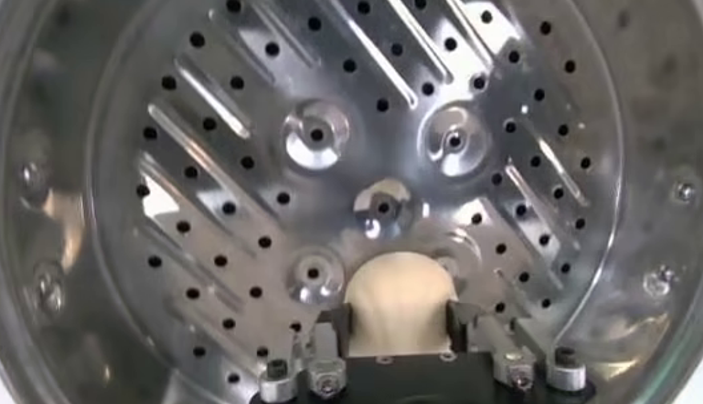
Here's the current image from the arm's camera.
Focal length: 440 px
[request] Distance of the point at [429, 215] from camera < 10 centimeters?
[reply] No
[request] So is the point at [691, 290] further from the camera than 40 centimeters, would you say?
[reply] No
[request] Find the depth of the point at [629, 60].
[reply] Depth: 21.1 centimeters.
[request] Which one is closer to the lens, the point at [416, 32] or the point at [699, 158], in this image?
[reply] The point at [699, 158], by the look of it.
[request] What's the camera depth reading for the point at [633, 311]?
[reply] The depth is 21.6 centimeters.
[request] How far does the camera sit from the point at [659, 267]?
[reply] It's 21.1 centimeters away.
